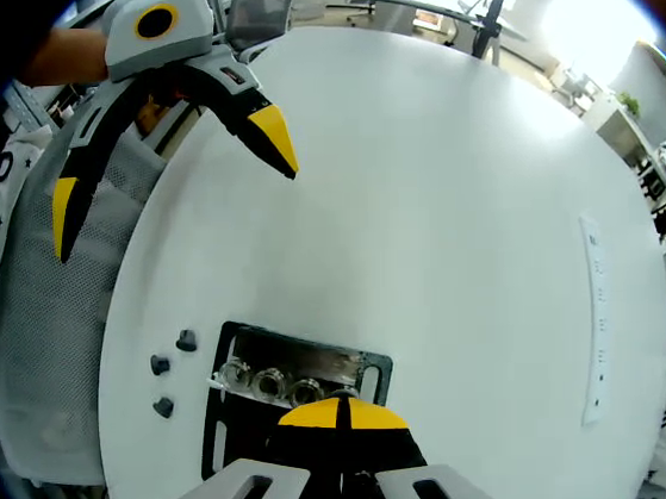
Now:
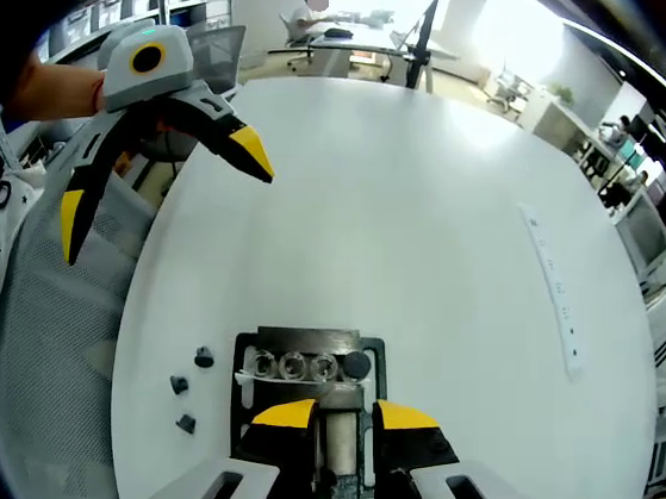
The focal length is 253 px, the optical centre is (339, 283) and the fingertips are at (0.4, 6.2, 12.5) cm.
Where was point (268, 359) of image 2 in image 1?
[243, 369]
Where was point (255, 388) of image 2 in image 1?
[226, 395]
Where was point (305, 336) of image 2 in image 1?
[292, 352]
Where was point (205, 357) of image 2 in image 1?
[187, 344]
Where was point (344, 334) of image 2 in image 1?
[340, 356]
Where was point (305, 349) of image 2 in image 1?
[288, 368]
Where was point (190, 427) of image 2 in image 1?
[167, 411]
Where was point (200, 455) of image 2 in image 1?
[175, 439]
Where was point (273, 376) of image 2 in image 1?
[245, 389]
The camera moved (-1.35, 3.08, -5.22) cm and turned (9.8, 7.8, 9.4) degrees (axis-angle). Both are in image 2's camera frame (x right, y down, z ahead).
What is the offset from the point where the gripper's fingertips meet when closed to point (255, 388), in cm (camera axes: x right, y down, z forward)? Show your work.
Match in image 1: (226, 395)
Lens distortion: too large to triangulate
Depth by eye ≈ 16.5 cm
Right of the camera ≈ -6.1 cm
Down from the camera ≈ 7.6 cm
From the fingertips = (right, down, depth) - fingertips = (-6.1, 7.6, 16.5) - (0.4, 6.2, 12.5) = (-6.5, 1.4, 4.0) cm
Is that point where the fingertips would close? no
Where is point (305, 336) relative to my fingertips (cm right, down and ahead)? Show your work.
Match in image 1: (292, 352)
Lens distortion: small
Corrected for the turn = (292, 352) rotated by (-9.8, -7.8, -9.4) degrees = (268, 415)
Parallax in y = 415 - 336 = 79 px
Pixels from centre = 415 - 283 = 132 px
Depth = (focal length * move down - pixels from centre * move ahead) / parallax = (253 * 3.08 - 132 * (-5.22)) / 79 = (779.24 - (-689.04)) / 79 = 1468.28 / 79 = 18.6 cm
Right of the camera = (x - centre x) * depth / focal length = (305 - 339) * 18.6 / 253 = -2.5 cm
Down from the camera = (y - centre y) * depth / focal length = (336 - 283) * 18.6 / 253 = 3.9 cm
From the fingertips = (right, down, depth) - fingertips = (-2.5, 3.9, 18.6) - (0.4, 6.2, 12.5) = (-2.9, -2.3, 6.1) cm
Is that point where the fingertips would close? no
